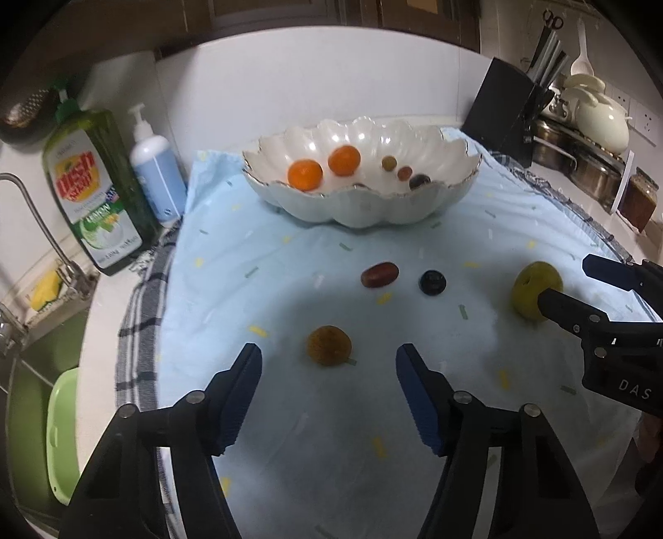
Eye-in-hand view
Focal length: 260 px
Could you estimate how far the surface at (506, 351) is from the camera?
~14.8 centimetres

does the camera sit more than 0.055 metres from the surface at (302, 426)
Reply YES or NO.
YES

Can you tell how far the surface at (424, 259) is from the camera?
~21.8 centimetres

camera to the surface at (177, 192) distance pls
~29.1 centimetres

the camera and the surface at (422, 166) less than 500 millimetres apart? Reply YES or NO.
YES

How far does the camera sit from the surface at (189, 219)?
~29.9 centimetres

